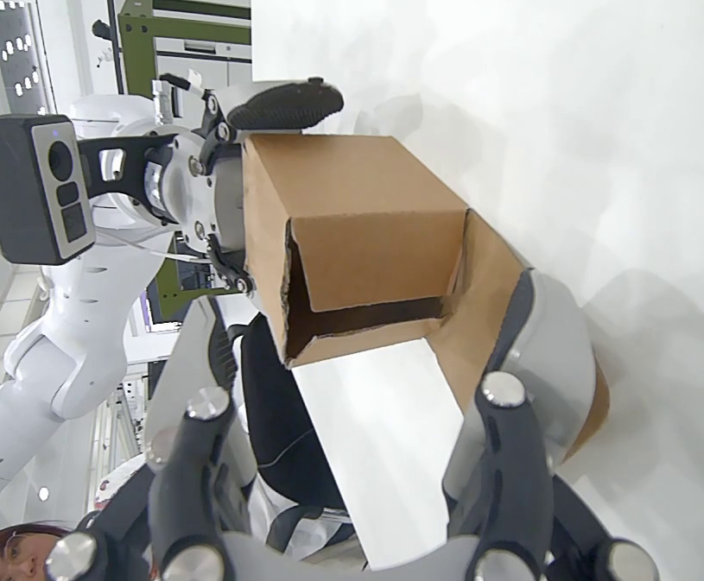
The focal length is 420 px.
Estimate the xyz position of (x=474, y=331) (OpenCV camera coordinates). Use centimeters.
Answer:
(5.3, 1.6, 17.2)

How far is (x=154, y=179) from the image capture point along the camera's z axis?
26.1 centimetres

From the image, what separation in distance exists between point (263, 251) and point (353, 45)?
16.0 centimetres

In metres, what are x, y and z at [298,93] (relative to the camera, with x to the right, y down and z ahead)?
(-0.024, -0.092, 0.189)

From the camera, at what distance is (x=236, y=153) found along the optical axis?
22.2 cm

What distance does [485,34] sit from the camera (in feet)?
0.49

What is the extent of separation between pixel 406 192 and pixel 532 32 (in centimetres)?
7.1

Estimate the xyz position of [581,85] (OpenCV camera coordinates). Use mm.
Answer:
(69, -62, 116)

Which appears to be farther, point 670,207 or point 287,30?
point 287,30

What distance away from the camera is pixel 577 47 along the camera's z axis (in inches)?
4.53

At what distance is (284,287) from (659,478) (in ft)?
0.46

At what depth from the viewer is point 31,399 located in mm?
468

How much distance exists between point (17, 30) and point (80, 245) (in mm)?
6593

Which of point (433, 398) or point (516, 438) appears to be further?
point (433, 398)

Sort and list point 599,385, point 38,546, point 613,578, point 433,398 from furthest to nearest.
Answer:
point 38,546
point 433,398
point 599,385
point 613,578

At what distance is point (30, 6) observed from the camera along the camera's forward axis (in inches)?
180.02

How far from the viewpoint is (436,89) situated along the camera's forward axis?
0.18 m

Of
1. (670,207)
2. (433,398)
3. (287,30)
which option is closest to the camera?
(670,207)

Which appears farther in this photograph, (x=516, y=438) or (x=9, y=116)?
(x=9, y=116)

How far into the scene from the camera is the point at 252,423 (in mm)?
737

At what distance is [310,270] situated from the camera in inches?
6.03

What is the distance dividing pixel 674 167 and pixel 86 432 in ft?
18.99

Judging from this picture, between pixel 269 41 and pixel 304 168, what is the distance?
0.34m
